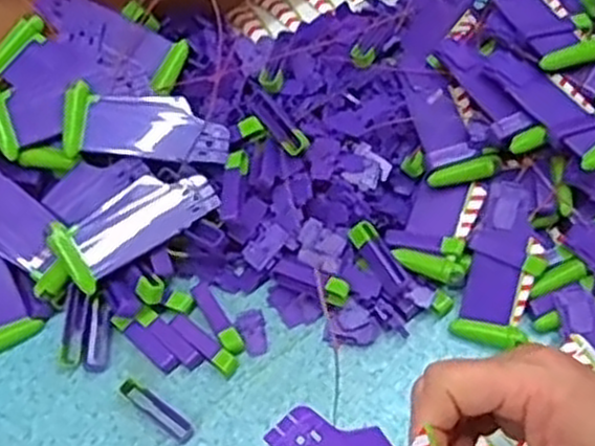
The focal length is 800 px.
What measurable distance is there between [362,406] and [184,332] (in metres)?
0.107

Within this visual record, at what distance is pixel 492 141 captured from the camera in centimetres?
45.1

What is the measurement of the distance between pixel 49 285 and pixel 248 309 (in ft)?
0.359

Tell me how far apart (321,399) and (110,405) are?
4.52 inches

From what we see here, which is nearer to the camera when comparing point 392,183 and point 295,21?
point 392,183

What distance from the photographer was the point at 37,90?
0.467 metres

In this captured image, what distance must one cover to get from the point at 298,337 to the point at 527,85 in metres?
0.194

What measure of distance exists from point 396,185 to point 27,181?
0.214 m

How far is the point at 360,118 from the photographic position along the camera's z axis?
0.481 m

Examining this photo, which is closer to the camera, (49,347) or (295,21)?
(49,347)

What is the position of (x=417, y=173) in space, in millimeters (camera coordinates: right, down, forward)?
(71, -28, 471)

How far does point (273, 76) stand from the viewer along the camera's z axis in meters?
0.486

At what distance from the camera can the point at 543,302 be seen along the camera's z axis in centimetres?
44.9

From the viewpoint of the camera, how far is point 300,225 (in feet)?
1.505

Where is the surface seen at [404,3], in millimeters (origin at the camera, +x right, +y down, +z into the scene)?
(74, -147, 548)

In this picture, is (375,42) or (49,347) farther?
(375,42)

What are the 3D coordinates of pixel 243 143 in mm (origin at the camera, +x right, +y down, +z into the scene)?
(-30, -45, 470)

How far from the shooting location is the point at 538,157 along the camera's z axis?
1.500 feet

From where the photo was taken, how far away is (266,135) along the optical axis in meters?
0.472

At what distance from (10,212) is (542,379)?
30.3 centimetres

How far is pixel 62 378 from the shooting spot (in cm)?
44.5
